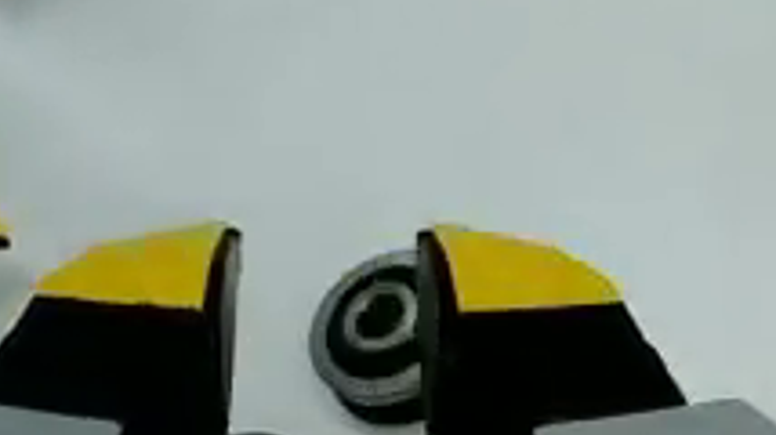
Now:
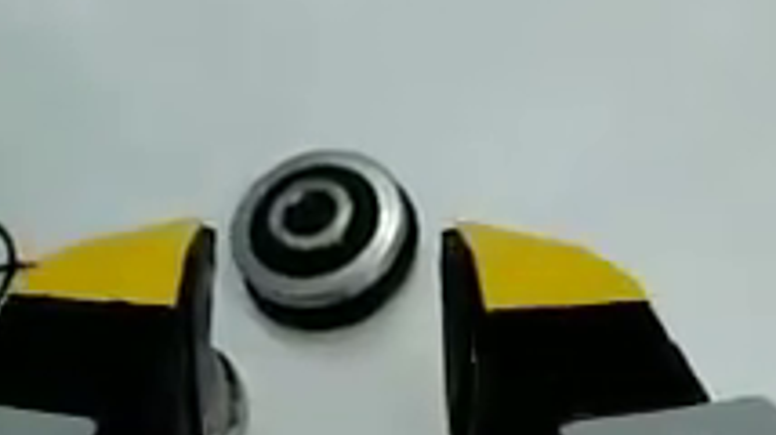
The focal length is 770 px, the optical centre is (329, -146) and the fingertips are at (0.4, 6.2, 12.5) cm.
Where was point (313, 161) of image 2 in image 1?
[379, 265]
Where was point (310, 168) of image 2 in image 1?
[376, 272]
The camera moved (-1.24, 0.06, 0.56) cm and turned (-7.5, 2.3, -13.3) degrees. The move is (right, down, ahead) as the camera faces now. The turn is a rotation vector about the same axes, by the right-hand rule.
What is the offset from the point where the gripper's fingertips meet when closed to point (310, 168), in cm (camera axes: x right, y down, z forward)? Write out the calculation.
Same point in image 1: (376, 272)
Lens distortion: too large to triangulate
Depth by eye ~ 17.3 cm
Right of the camera ~ -0.5 cm
Down from the camera ~ 7.5 cm
From the fingertips = (right, down, depth) - fingertips = (-0.5, 7.5, 17.3) - (0.4, 6.2, 12.5) = (-0.9, 1.3, 4.8) cm
Would closing now pinch that exact spot? no
